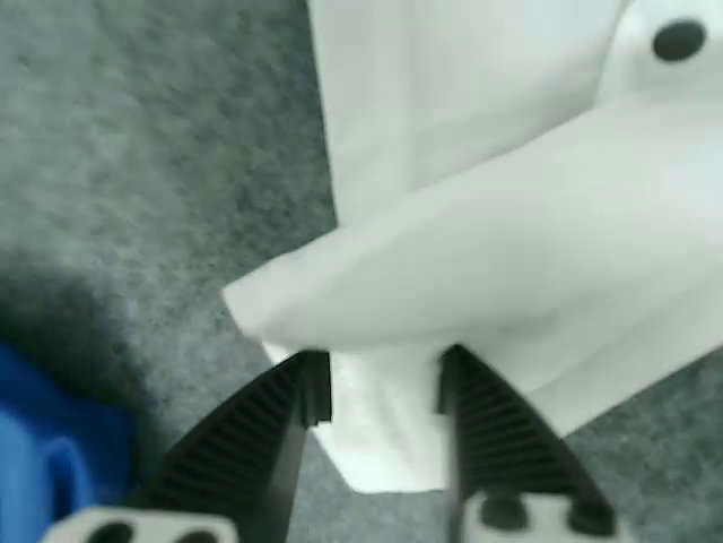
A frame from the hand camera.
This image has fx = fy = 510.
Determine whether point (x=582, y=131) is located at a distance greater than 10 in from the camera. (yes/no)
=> no
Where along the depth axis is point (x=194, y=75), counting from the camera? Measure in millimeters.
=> Point (x=194, y=75) lies at roughly 123 mm from the camera.
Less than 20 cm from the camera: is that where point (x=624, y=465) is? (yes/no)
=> yes
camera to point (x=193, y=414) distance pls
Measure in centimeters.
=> Looking through the camera, point (x=193, y=414) is about 15.2 cm away.
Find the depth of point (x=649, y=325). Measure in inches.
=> The distance from the camera to point (x=649, y=325) is 5.0 in.
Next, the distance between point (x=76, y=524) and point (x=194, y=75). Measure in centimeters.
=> Straight-line distance, point (x=76, y=524) to point (x=194, y=75): 9.7 cm.
